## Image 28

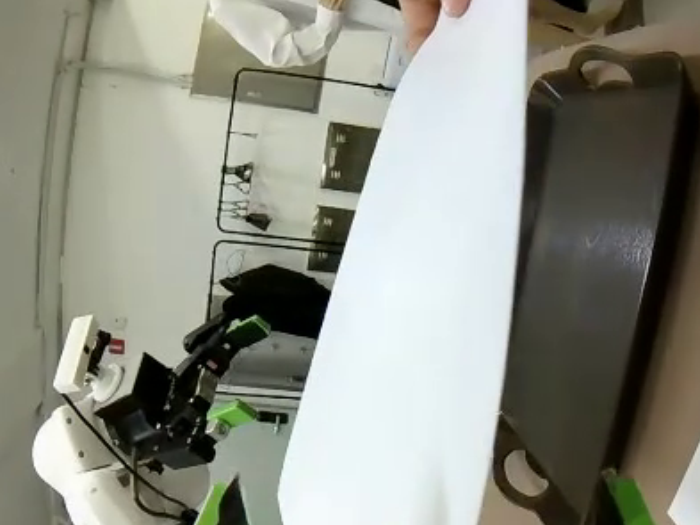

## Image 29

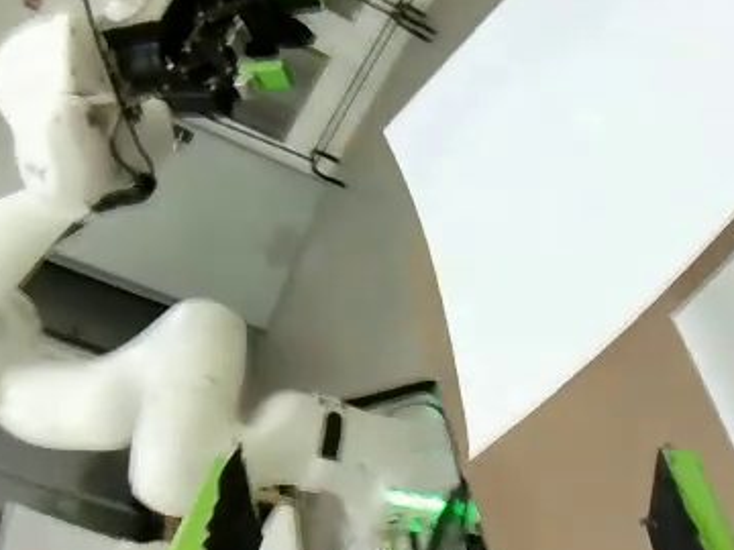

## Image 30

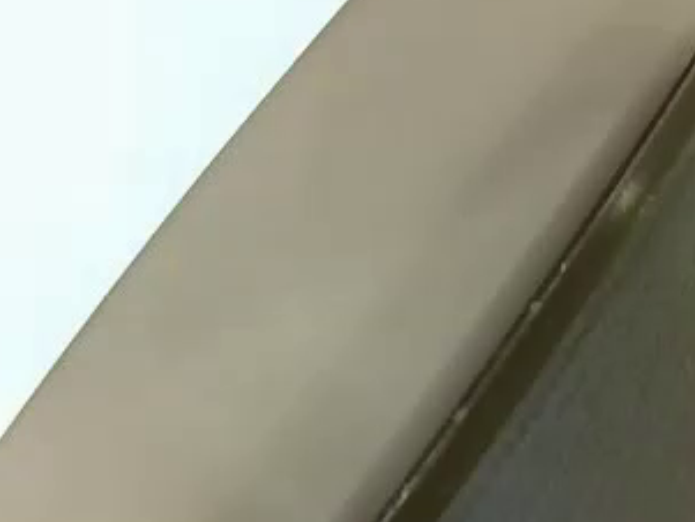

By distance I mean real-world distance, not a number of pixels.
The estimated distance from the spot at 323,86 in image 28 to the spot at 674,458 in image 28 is 12.9ft.
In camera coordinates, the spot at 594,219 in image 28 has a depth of 1.7ft.
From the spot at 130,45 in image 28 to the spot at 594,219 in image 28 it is 13.4ft.
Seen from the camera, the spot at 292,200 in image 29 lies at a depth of 15.8ft.
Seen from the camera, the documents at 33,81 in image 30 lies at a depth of 0.9ft.
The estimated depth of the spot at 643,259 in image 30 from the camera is 0.9ft.
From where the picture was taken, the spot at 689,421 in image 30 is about 0.8ft away.
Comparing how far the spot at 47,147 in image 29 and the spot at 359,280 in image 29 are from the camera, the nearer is the spot at 47,147 in image 29.
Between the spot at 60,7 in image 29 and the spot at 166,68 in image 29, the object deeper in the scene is the spot at 60,7 in image 29.
